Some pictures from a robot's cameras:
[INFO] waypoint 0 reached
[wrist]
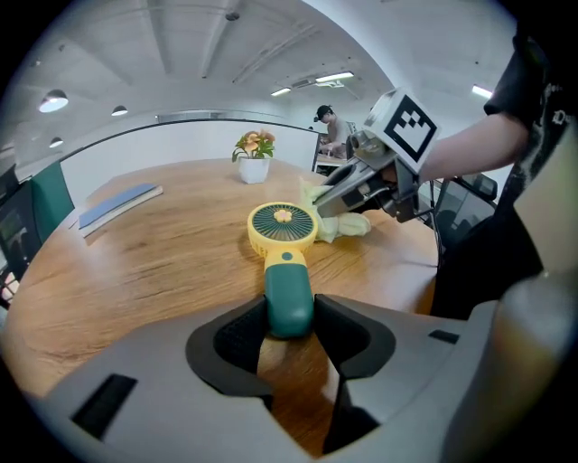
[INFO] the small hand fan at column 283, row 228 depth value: 13.3 centimetres.
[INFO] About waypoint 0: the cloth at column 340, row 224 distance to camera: 18.9 centimetres.
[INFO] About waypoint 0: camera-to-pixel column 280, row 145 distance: 91.8 centimetres.
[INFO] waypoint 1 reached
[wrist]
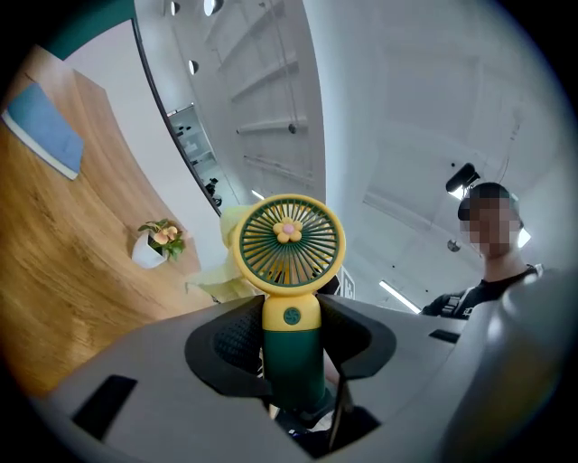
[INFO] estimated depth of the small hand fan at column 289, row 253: 9.4 centimetres.
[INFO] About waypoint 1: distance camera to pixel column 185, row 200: 70.0 centimetres.
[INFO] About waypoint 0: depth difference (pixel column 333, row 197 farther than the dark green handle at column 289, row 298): 7.1 centimetres.
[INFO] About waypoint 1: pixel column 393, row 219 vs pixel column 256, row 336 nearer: Pixel column 256, row 336.
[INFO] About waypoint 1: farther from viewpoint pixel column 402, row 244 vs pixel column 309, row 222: Pixel column 402, row 244.
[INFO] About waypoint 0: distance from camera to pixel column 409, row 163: 10.6 centimetres.
